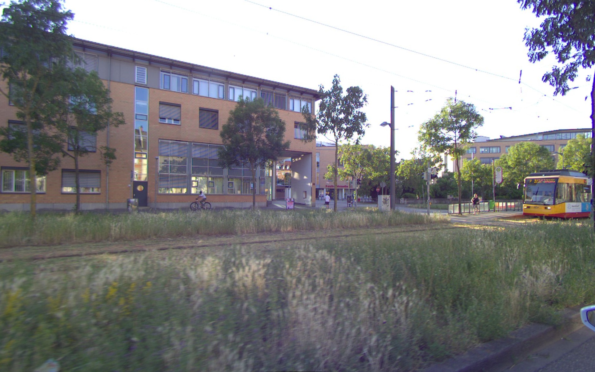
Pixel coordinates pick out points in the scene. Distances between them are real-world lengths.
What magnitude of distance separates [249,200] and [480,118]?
75.6 ft

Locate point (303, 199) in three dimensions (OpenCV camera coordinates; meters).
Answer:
(0.46, 1.36, 39.76)

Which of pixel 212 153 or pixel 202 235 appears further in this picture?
pixel 212 153

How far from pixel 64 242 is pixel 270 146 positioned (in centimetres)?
1792

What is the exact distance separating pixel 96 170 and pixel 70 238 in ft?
68.7

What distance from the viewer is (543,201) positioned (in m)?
20.7

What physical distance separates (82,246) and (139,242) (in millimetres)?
1431

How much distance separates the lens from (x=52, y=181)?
82.9 feet

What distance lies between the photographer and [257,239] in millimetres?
9883

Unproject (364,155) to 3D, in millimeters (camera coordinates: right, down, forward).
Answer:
(6596, -3189, 31163)

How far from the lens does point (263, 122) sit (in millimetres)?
25881

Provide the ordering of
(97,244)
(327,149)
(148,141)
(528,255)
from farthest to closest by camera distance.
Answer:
(327,149) → (148,141) → (97,244) → (528,255)

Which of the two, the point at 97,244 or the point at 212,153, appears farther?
the point at 212,153

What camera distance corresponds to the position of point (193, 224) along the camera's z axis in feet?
37.8

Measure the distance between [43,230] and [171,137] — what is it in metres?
22.4

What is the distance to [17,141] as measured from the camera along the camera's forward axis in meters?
19.4

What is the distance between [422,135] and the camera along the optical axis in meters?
24.3

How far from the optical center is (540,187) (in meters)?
21.1

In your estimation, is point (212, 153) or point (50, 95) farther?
point (212, 153)

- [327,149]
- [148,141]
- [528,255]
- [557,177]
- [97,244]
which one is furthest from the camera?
[327,149]

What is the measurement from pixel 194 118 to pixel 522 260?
3083 centimetres

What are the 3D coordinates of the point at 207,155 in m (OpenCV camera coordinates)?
(-9.60, -3.29, 31.80)

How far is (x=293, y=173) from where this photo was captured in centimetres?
4222
